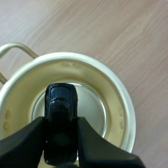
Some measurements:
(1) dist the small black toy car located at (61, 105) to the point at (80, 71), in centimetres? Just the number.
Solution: 7.4
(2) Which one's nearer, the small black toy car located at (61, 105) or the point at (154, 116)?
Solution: small black toy car located at (61, 105)
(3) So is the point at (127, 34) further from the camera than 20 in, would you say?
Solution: No.
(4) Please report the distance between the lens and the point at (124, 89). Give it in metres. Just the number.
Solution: 0.154
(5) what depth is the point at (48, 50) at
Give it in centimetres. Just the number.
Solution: 25.1
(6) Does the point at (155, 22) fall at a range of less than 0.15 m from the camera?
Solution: No.
